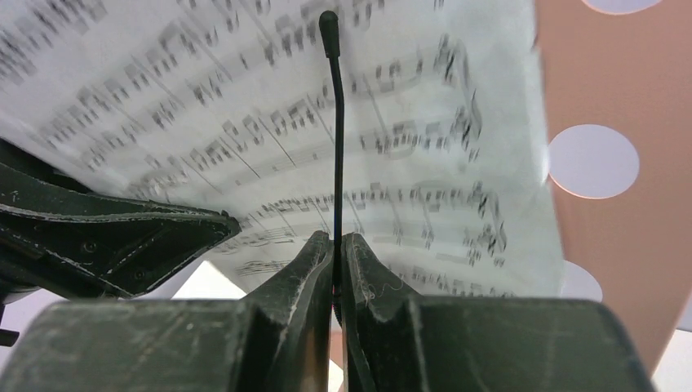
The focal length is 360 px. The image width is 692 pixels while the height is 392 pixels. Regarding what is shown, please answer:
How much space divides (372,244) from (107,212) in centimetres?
13.1

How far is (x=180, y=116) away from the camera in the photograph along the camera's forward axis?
15.5cm

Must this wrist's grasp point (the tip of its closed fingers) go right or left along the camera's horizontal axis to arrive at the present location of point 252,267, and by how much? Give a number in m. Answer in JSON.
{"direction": "left", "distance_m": 0.053}

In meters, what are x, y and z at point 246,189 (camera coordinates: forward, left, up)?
(0.176, 0.048, 0.003)

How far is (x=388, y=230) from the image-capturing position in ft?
0.564

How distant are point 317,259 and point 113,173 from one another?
0.424ft

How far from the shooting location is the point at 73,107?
0.153m

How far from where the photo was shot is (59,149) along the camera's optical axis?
0.166m

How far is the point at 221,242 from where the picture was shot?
0.616ft

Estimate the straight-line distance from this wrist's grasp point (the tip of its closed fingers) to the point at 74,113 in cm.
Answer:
12.8

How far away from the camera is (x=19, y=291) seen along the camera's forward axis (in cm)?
20.5

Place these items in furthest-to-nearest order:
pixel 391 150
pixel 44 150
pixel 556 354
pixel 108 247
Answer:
pixel 108 247 > pixel 44 150 > pixel 391 150 > pixel 556 354

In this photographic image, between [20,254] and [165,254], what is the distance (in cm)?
6.5

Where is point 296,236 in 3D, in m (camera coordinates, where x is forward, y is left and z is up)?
(0.194, 0.026, -0.022)

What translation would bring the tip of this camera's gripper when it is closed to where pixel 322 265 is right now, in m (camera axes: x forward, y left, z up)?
(-0.046, 0.003, -0.002)

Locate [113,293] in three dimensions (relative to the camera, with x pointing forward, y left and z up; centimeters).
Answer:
(19.4, 12.7, -5.4)

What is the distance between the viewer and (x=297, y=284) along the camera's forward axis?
3.49 inches

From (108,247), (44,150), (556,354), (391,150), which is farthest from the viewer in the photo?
(108,247)

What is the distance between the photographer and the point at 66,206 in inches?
6.46

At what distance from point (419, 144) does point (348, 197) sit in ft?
0.162

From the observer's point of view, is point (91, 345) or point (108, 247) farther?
point (108, 247)

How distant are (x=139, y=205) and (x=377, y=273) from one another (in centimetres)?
13.5

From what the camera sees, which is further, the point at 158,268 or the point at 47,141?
the point at 158,268

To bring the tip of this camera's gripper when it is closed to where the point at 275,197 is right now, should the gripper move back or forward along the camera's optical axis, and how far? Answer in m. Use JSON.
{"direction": "forward", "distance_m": 0.029}

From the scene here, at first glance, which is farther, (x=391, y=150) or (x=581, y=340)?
(x=391, y=150)

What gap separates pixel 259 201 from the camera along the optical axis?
18.0 centimetres

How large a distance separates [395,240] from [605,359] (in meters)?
0.143
